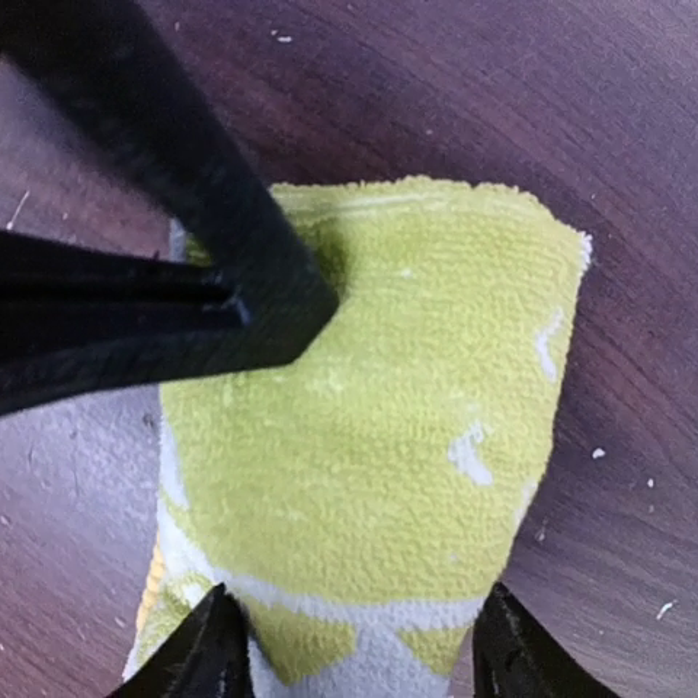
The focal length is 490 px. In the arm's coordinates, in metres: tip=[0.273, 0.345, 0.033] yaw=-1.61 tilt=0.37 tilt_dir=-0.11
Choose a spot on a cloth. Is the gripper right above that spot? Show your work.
Cloth: at (351, 486)
Going straight down, the gripper lands at: (358, 610)
Offset right in the image: about -0.001 m
Offset up in the image: about 0.034 m
Image right, in the arm's axes = (cos(yaw), sin(yaw)) = (cos(-1.61), sin(-1.61)) = (-0.039, -0.999)
Image up, in the arm's axes = (-sin(yaw), cos(yaw)) = (0.999, -0.039)
Move = offset right * image right + offset up * image up = -0.001 * (-0.039, -0.999) + 0.034 * (0.999, -0.039) = (0.034, 0.000) m
Target = tip + move = (0.273, 0.345) + (0.034, 0.000) = (0.307, 0.345) m
Distance to move = sqrt(0.034^2 + 0.000^2) = 0.034 m
Lined up (within 0.02 m)? 0.034 >= 0.02, so no
